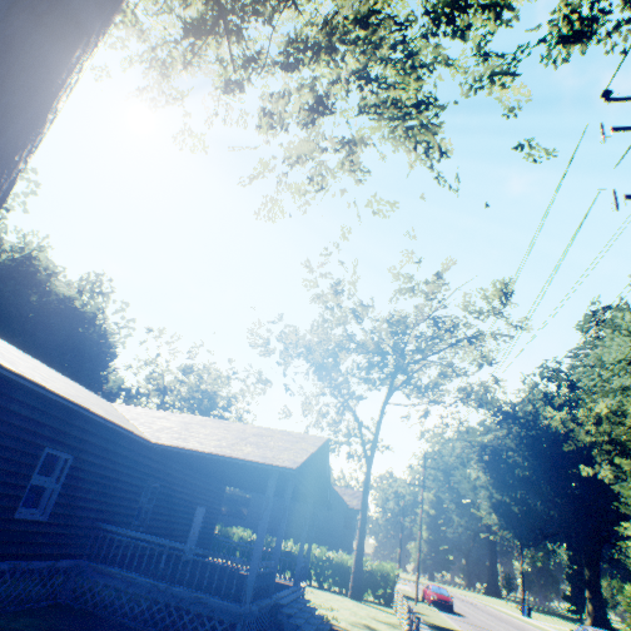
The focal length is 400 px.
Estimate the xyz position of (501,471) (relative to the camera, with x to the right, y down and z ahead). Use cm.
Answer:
(2811, 2424, 6233)

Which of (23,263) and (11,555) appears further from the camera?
(23,263)

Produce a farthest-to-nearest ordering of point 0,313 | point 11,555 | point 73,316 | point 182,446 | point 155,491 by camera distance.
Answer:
point 73,316
point 0,313
point 155,491
point 182,446
point 11,555

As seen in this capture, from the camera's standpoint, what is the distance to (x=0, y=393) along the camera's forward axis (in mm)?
7722

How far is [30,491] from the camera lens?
11.3 meters

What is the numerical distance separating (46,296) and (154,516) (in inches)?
1265

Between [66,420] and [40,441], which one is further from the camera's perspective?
[66,420]

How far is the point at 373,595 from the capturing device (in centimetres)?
2662

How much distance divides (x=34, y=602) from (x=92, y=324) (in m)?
38.5

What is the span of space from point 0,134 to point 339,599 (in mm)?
28652

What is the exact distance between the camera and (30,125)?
246cm

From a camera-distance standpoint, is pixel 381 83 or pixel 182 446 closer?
pixel 381 83

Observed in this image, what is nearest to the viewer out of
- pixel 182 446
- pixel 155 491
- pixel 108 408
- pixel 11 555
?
pixel 11 555

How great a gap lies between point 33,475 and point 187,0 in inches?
566

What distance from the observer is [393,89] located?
9.73 metres

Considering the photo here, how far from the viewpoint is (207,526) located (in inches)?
722

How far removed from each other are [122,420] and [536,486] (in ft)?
216

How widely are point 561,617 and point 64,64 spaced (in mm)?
90476

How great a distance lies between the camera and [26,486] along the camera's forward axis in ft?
27.6

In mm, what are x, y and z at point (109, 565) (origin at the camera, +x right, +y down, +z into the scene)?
(-6118, 7433, 10869)

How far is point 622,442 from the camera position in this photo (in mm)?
42014

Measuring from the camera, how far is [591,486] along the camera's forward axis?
2262 inches

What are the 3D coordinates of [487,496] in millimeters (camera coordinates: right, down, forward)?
(26133, 28170, 62115)
